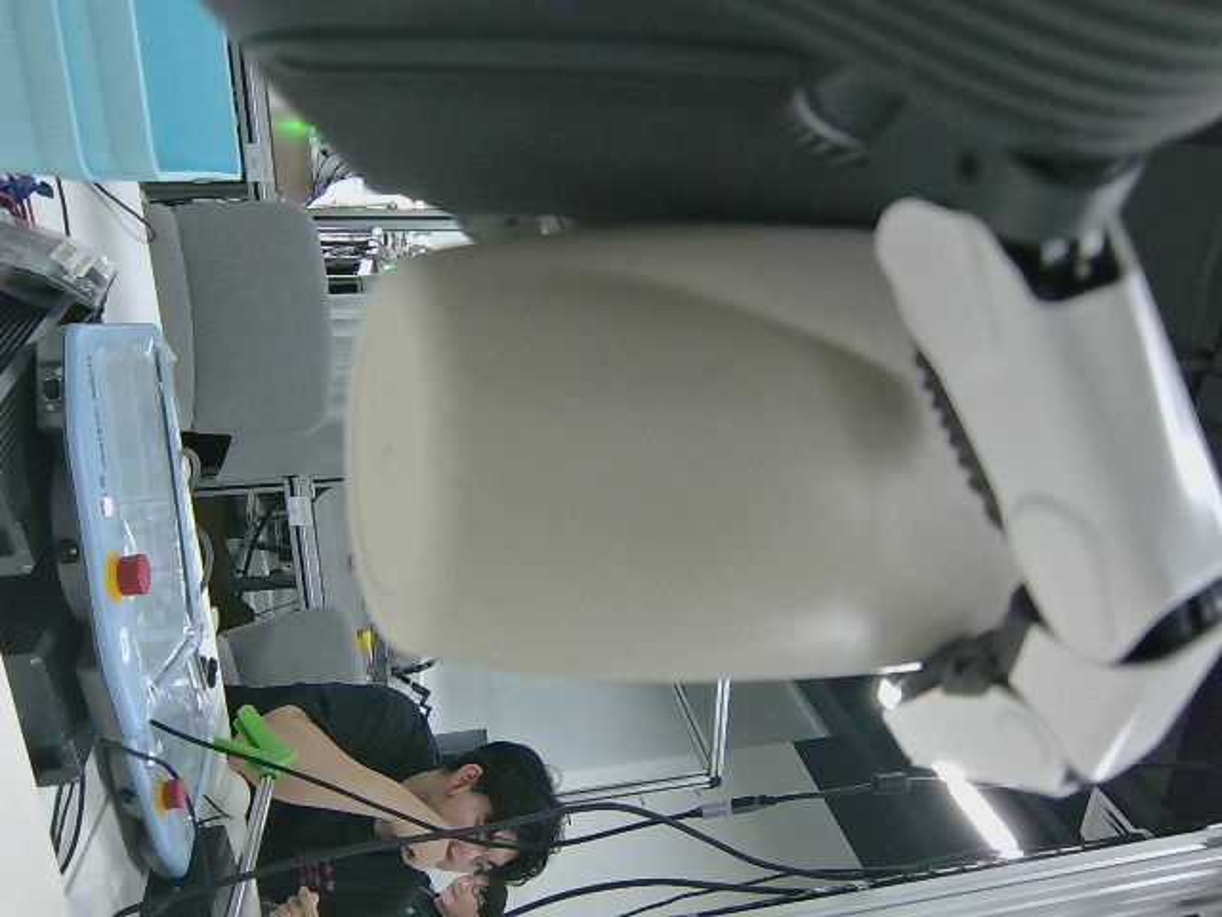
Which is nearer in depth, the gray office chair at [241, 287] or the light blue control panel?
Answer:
The closer one is the light blue control panel.
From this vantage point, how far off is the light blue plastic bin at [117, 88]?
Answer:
About 408 mm from the camera.
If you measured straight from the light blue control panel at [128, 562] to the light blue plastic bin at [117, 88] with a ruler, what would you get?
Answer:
Somewhere around 332 mm.
